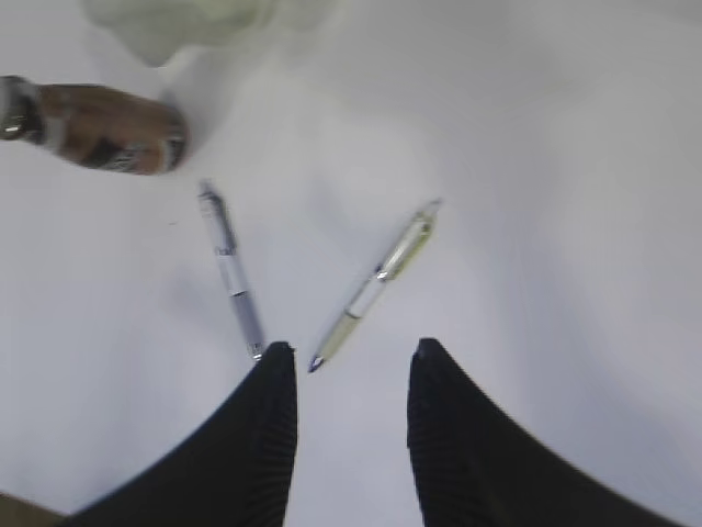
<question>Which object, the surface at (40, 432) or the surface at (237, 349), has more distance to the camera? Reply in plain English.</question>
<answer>The surface at (40, 432) is farther.</answer>
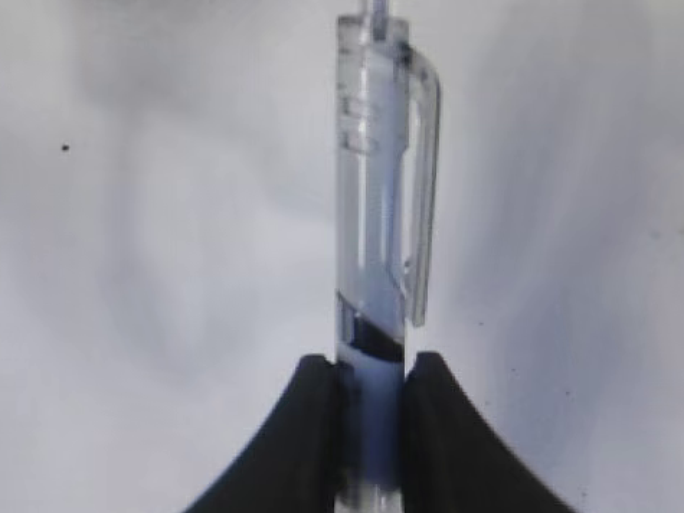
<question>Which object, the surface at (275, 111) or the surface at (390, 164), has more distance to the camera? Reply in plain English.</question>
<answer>The surface at (275, 111) is farther.</answer>
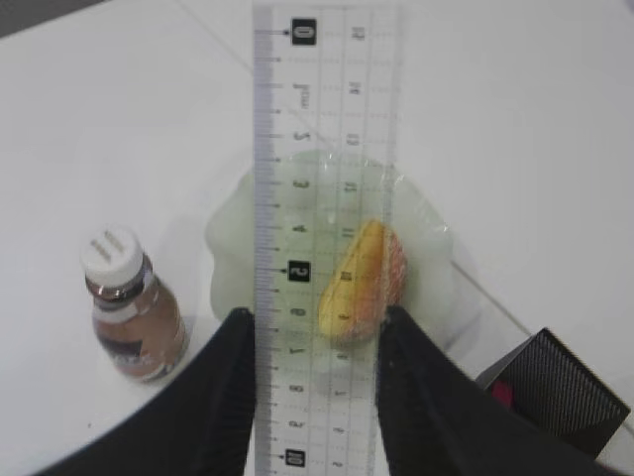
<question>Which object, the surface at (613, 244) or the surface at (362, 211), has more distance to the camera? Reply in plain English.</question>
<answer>The surface at (613, 244) is farther.</answer>
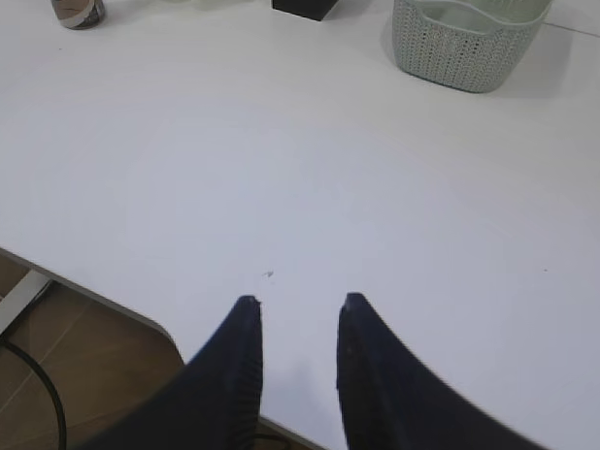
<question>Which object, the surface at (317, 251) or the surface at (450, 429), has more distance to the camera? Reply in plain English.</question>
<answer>The surface at (317, 251) is farther.</answer>
